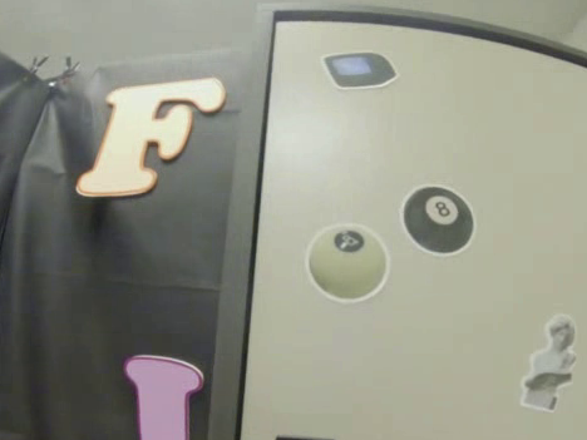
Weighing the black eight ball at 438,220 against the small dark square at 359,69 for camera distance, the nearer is the black eight ball.
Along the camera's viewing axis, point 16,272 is 0.633 m out.
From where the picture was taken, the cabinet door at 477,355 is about 0.197 m away.
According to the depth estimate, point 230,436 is 0.183 m from the camera.
